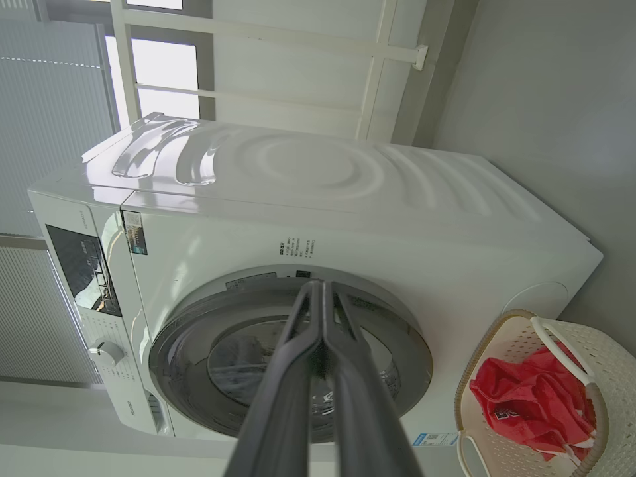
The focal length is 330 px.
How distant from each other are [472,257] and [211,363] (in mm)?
474

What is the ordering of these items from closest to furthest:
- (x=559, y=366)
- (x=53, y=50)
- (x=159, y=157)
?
1. (x=559, y=366)
2. (x=159, y=157)
3. (x=53, y=50)

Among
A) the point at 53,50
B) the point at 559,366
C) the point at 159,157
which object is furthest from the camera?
the point at 53,50

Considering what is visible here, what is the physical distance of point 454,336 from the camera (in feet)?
1.882

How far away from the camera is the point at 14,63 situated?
4.217 feet

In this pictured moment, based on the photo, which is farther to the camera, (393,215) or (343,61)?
(343,61)

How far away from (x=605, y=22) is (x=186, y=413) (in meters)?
1.042

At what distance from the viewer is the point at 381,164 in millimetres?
714

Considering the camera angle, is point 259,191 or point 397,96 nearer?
point 259,191

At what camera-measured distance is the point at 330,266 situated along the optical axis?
485 mm

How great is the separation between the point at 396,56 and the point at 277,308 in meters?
1.133

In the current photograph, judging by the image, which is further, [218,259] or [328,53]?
[328,53]

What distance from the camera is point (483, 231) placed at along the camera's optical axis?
50.2 cm

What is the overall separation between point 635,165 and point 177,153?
758 mm

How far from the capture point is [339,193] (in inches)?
21.85

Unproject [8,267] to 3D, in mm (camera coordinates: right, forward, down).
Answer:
(-1716, 1710, 160)

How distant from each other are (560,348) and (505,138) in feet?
1.943

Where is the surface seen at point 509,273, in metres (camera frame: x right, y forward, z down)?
(0.301, 0.512, 0.055)

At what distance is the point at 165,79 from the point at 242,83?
33.0 centimetres

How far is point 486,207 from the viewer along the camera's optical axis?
0.579 meters

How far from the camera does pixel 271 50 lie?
51.37 inches

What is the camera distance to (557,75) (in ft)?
2.235

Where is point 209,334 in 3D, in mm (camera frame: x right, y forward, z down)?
(-173, 503, 153)
